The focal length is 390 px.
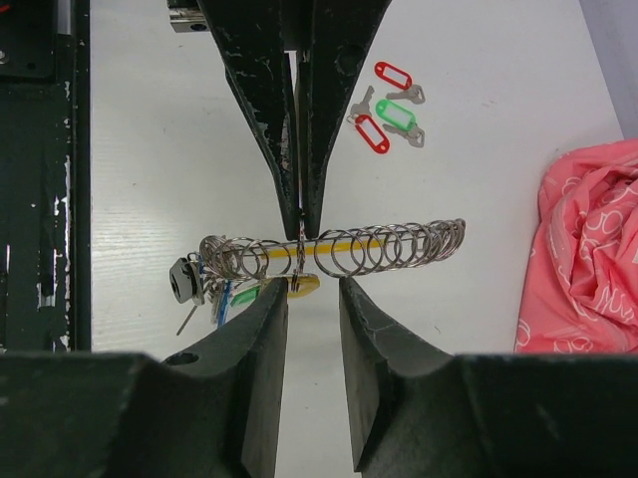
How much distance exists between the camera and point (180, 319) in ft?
1.027

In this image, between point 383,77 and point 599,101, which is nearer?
point 383,77

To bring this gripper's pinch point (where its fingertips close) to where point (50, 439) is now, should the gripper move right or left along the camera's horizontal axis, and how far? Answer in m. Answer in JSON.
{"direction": "left", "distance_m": 0.019}

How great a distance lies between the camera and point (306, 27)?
10.4 centimetres

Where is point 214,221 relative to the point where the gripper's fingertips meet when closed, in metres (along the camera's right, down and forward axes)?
(-0.089, -0.033, 0.192)

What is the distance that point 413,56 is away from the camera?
1.542ft

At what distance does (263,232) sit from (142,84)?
0.175 meters

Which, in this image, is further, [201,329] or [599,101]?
[599,101]

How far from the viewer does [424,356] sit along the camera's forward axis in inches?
2.95

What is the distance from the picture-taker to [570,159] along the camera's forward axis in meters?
0.477

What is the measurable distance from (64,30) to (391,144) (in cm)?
32.6

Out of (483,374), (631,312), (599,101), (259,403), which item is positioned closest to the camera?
(483,374)

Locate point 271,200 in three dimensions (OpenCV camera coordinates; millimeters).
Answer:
(-44, -37, 364)

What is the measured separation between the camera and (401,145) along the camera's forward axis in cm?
43.0

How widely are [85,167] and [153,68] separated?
11.5cm

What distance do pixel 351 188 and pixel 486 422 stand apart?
0.371m

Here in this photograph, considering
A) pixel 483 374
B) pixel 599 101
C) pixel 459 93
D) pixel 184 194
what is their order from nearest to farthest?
pixel 483 374, pixel 184 194, pixel 459 93, pixel 599 101

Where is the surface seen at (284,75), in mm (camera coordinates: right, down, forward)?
(-10, -47, 109)

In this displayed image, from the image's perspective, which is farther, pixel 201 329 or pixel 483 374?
pixel 201 329

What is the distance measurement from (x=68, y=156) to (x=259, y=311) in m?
0.293

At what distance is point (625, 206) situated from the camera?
40.4 cm

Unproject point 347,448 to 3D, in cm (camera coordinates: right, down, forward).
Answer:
(2.4, 17.8, 33.1)

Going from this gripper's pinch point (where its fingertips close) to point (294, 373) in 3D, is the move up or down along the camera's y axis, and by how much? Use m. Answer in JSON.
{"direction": "down", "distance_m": 0.097}

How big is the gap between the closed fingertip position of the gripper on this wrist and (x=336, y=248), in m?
0.029

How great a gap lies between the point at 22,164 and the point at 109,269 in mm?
105

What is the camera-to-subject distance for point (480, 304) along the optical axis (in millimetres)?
412

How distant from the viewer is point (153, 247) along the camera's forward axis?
0.319 metres
